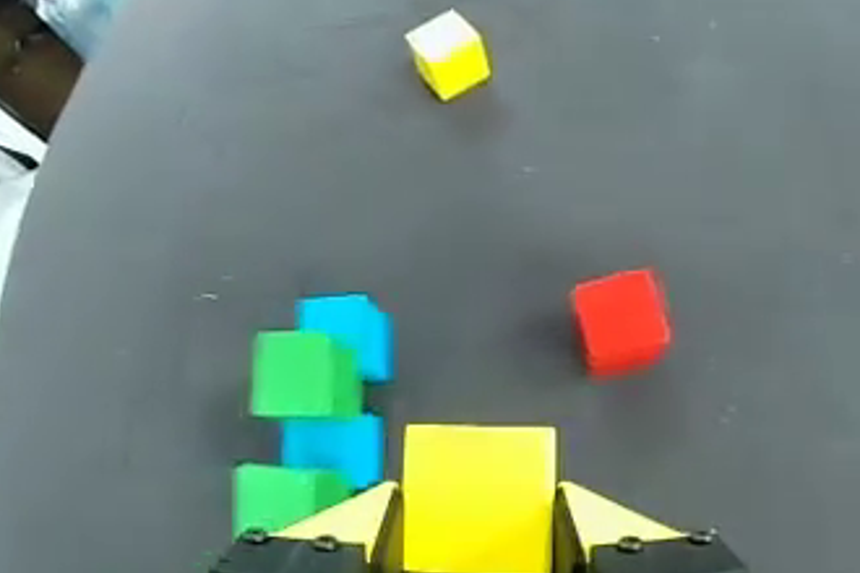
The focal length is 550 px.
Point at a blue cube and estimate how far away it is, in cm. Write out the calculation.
Location: (355, 321)
Opposite edges: (313, 297), (391, 358)
Size in pixels = √((391 − 313)² + (358 − 297)²) = 99 px
Actual size ≈ 4.2 cm
Depth = focal length × actual size ÷ size in pixels = 550 × 4.2 ÷ 99 = 23.3 cm
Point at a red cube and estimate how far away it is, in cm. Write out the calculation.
Location: (621, 316)
Opposite edges: (582, 333), (666, 312)
Size in pixels = √((666 − 582)² + (333 − 312)²) = 87 px
Actual size ≈ 3.2 cm
Depth = focal length × actual size ÷ size in pixels = 550 × 3.2 ÷ 87 = 20.2 cm
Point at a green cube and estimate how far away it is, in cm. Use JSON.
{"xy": [303, 368], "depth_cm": 18.2}
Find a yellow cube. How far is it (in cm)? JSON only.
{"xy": [478, 485], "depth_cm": 10.8}
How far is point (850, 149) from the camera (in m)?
0.230
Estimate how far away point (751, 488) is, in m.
0.191
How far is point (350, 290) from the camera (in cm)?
25.7
